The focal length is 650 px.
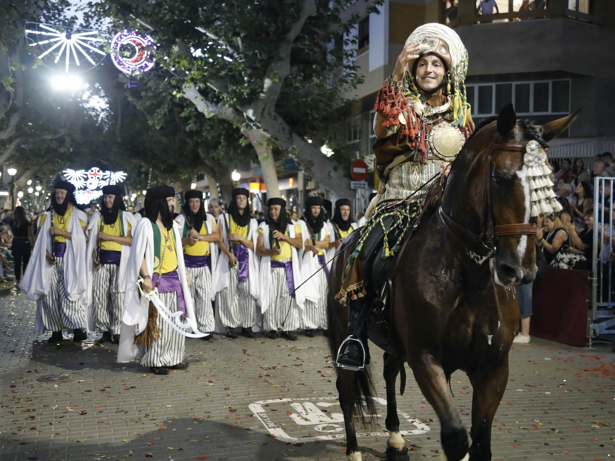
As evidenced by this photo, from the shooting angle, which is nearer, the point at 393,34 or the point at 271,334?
the point at 271,334

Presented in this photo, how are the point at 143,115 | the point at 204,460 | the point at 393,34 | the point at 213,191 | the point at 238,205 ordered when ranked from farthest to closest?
the point at 213,191 > the point at 143,115 > the point at 393,34 > the point at 238,205 > the point at 204,460

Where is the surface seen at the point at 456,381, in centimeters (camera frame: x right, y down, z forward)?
(185, 188, 806)

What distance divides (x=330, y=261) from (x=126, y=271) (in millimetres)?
4170

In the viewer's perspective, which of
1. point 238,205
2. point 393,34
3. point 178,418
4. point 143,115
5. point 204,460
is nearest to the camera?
point 204,460

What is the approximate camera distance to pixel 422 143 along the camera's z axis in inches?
170

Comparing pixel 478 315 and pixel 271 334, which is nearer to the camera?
pixel 478 315

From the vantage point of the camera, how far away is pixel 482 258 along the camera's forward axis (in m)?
3.38

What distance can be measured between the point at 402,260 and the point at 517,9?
73.5 ft

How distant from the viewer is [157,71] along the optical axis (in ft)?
79.3

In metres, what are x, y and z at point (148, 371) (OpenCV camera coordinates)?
(-2.09, 1.86, 8.49)

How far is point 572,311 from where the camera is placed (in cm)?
1082

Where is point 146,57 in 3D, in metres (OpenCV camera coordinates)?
(-4.97, -5.33, 19.85)

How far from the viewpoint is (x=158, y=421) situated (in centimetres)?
613

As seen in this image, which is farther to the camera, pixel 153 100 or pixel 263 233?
pixel 153 100

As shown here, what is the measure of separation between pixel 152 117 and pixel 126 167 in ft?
42.1

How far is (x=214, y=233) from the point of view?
1110cm

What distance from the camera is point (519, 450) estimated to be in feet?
17.9

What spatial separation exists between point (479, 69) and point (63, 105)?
32182 millimetres

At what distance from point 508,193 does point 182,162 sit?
33286 millimetres

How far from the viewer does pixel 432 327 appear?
3.63 meters

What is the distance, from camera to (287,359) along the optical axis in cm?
937

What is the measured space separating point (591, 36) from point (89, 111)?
122 ft
